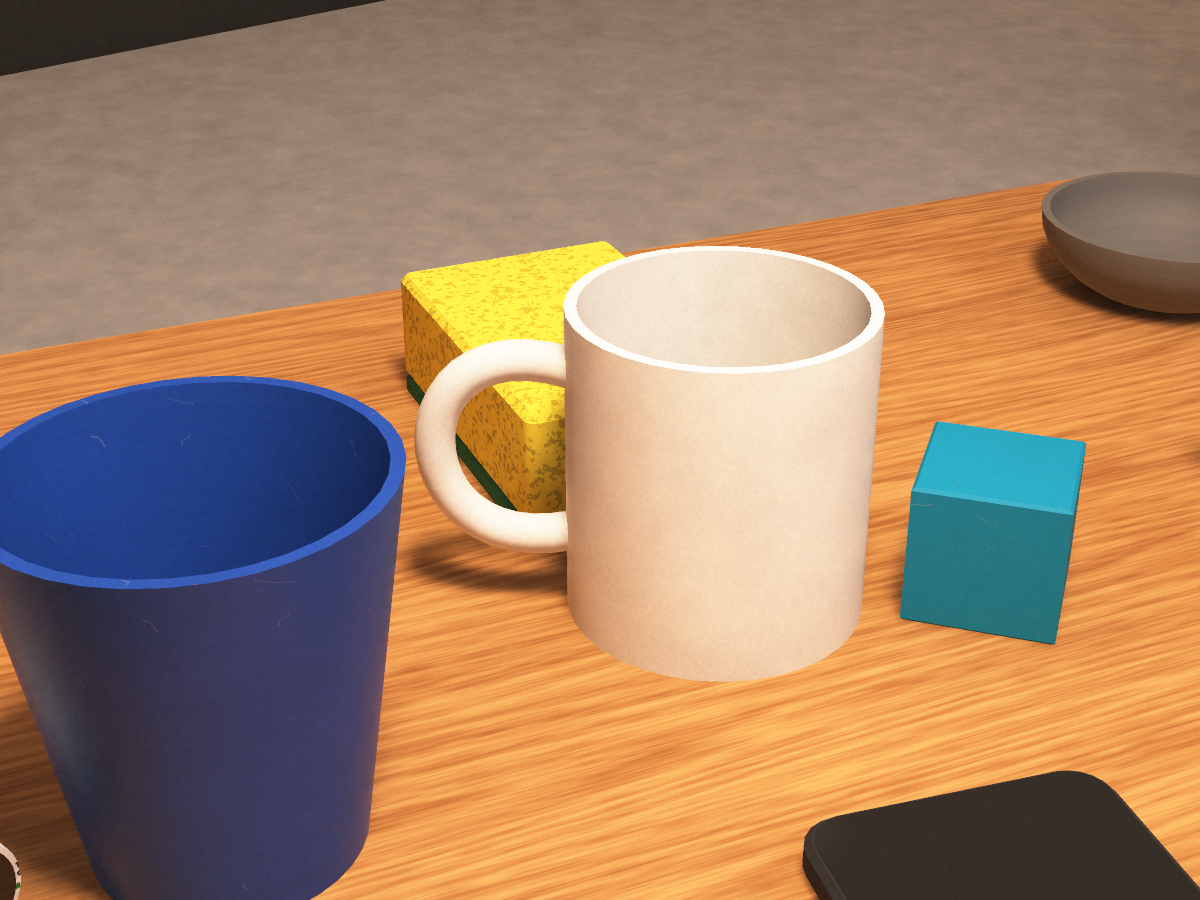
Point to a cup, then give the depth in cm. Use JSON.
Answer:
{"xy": [213, 671], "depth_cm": 30.8}

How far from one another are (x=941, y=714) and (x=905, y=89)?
2.659 meters

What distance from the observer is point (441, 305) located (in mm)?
518

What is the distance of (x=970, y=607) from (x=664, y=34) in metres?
2.941

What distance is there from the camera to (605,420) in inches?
15.76

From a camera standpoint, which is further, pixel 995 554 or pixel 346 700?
pixel 995 554

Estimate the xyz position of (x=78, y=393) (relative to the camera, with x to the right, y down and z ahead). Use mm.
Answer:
(-165, -18, 558)

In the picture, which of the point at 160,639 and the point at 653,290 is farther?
the point at 653,290

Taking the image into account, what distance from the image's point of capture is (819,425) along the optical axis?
394 mm

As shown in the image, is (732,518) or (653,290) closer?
(732,518)

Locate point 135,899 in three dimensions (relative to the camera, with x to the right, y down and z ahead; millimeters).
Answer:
(-91, 88, 347)

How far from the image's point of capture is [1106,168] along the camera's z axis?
2.589m

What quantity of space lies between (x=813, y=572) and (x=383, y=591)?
12.1cm

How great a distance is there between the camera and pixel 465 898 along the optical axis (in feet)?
1.161

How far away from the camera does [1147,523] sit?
0.484 m

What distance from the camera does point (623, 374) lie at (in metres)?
0.391

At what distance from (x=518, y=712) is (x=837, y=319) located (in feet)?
0.407

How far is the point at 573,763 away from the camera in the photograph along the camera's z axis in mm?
392
